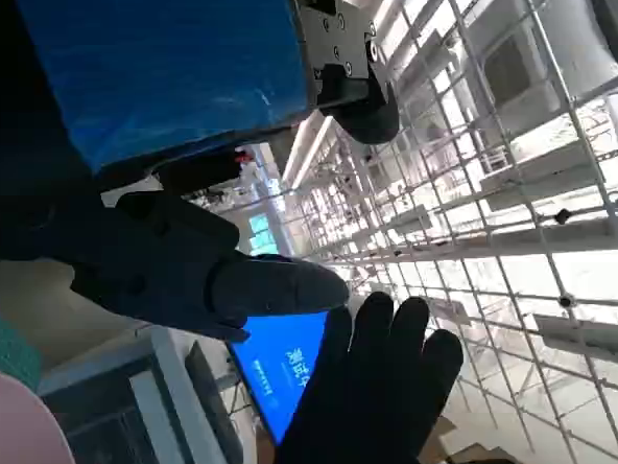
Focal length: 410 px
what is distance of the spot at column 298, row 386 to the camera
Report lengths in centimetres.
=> Around 128.3 cm.
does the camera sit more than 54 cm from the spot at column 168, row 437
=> yes
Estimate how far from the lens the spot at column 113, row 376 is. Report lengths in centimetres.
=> 112.8 cm from the camera.
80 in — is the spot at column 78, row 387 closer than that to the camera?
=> yes
